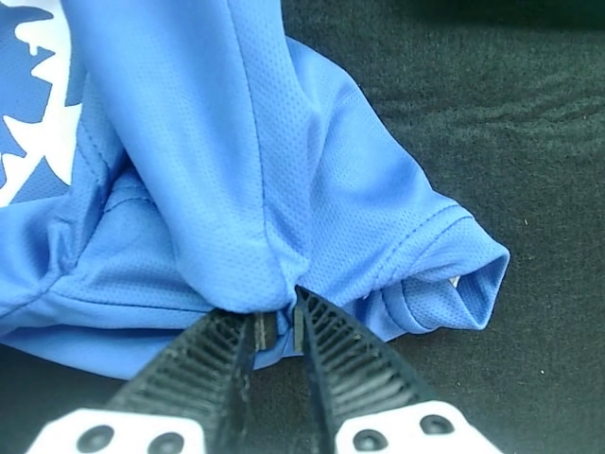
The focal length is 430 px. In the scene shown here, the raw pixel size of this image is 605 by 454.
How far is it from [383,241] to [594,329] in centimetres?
11.0

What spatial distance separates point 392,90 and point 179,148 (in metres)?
0.10

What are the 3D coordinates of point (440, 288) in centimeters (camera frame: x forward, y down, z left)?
(14.5, 2.3, -4.8)

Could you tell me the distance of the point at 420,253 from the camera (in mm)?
131

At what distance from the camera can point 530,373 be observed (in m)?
0.18

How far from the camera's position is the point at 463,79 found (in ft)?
0.57

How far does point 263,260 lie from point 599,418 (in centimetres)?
16.4

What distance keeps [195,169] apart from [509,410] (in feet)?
0.52

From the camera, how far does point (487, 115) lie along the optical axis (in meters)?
0.17

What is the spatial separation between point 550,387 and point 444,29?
15.1 centimetres

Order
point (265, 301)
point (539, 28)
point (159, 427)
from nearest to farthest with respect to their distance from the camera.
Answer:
point (159, 427)
point (265, 301)
point (539, 28)

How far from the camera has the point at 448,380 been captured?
0.581ft

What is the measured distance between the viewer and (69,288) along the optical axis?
0.411ft

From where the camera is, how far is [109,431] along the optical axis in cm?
7.4

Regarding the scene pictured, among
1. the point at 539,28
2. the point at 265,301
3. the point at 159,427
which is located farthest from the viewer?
the point at 539,28

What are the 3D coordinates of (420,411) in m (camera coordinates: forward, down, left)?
(0.078, 0.035, -0.022)

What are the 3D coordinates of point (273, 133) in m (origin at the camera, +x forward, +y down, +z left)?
(0.122, -0.025, 0.007)

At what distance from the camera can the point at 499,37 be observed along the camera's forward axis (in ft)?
0.57

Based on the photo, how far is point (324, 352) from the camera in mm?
97

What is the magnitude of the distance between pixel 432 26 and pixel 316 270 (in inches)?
4.37

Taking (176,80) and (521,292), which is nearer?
(176,80)

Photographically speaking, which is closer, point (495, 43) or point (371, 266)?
point (371, 266)
